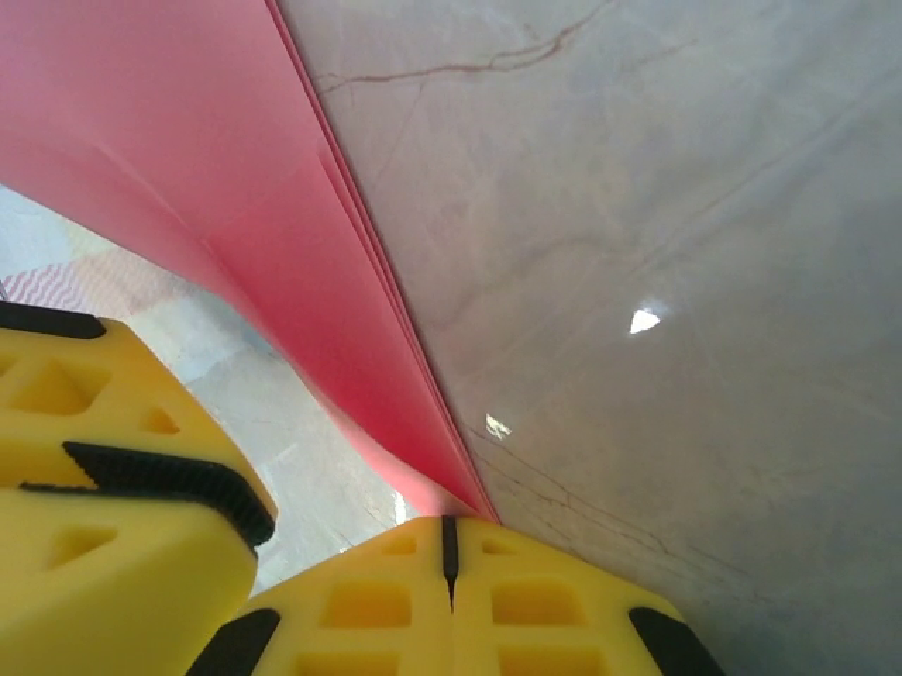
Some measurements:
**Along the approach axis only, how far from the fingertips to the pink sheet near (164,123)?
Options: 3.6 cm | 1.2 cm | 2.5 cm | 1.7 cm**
3.6 cm

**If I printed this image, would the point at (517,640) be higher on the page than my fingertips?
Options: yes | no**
no

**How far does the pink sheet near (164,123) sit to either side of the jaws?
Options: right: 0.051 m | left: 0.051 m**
left: 0.051 m

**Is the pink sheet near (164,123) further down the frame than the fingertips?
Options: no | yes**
no

